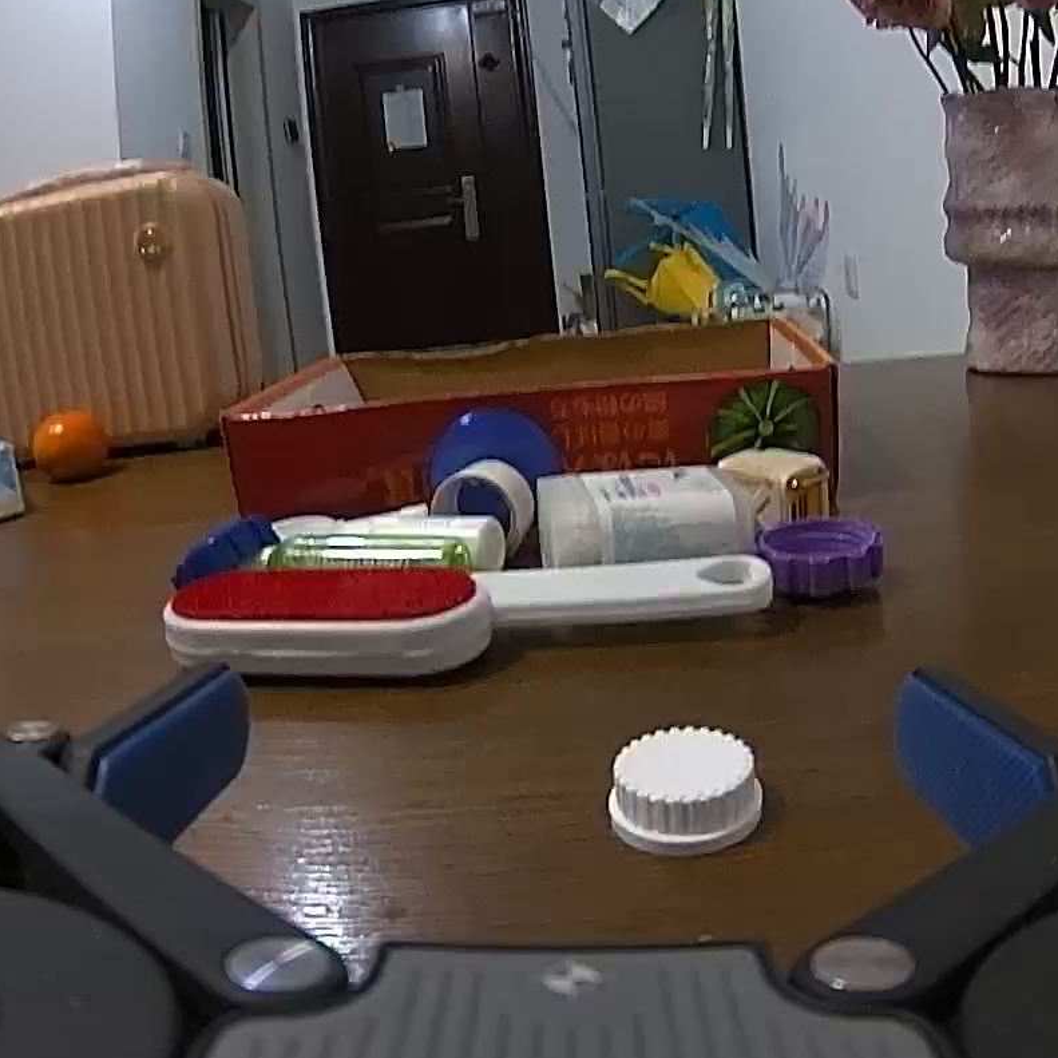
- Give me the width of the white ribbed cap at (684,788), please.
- Somewhere near 4.0 centimetres.
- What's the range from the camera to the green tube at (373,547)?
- 41.6 centimetres or so.
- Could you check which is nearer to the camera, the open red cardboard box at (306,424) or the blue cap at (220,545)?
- The blue cap is closer to the camera.
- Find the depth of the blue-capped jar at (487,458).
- 48.5 centimetres or so.
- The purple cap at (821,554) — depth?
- About 37.3 centimetres from the camera.
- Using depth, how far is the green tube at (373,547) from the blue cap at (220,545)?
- Close to 7.2 centimetres.
